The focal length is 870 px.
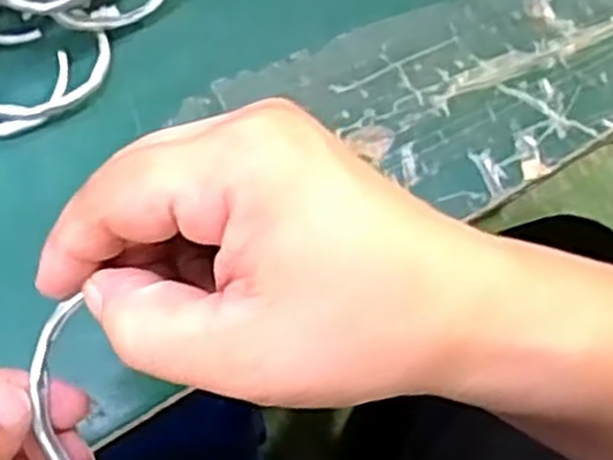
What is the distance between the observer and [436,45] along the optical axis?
1.260ft

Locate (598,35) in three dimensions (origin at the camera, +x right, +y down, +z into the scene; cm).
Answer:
(12.0, -8.1, 39.2)

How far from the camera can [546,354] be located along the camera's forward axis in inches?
8.41

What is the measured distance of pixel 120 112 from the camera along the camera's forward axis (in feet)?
1.187

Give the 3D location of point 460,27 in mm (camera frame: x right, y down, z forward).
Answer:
(63, -85, 389)

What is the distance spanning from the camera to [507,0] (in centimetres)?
39.5

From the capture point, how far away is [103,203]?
8.08 inches

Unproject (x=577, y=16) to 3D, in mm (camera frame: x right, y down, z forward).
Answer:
(113, -90, 395)

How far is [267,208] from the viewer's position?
0.191m

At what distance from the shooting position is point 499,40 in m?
0.388

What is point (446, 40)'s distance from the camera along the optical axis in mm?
386

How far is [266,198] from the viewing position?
191 millimetres
